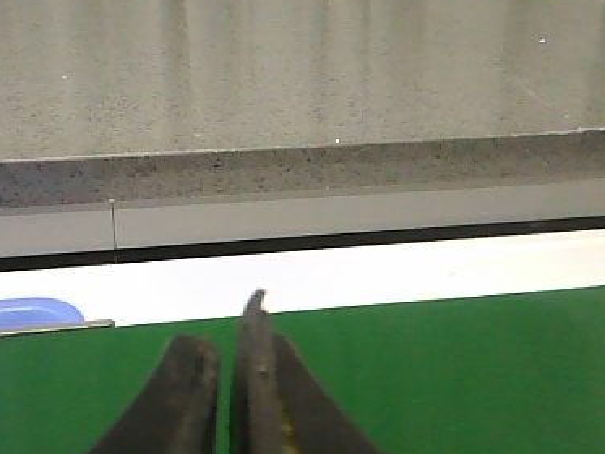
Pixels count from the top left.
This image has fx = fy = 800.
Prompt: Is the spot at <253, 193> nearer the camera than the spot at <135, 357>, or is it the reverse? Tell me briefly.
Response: The spot at <135, 357>.

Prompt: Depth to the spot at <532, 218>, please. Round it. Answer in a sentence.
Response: It's roughly 69 cm from the lens.

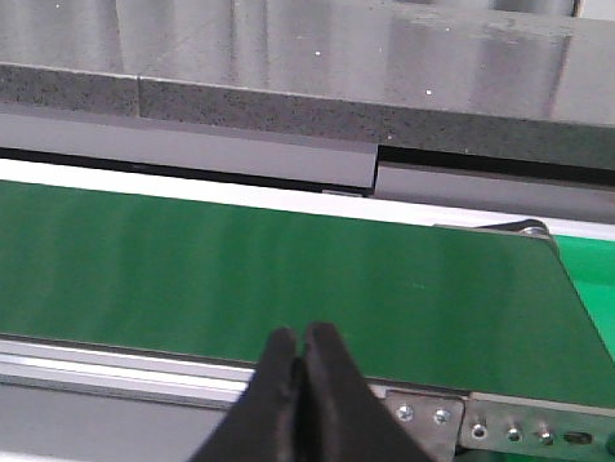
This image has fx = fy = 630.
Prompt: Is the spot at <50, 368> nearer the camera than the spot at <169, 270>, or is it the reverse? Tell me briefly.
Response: The spot at <50, 368>.

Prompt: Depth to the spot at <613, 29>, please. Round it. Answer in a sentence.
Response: It's roughly 97 cm from the lens.

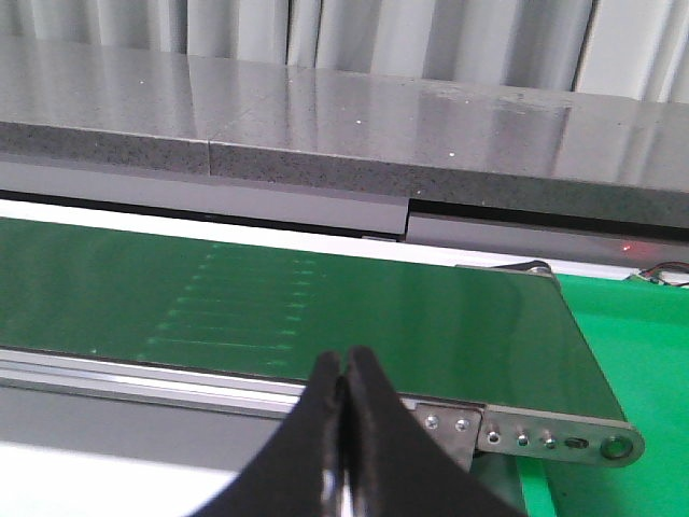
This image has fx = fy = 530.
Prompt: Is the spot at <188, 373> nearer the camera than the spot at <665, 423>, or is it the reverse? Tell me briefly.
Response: The spot at <188, 373>.

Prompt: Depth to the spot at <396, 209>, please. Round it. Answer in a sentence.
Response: It's roughly 60 cm from the lens.

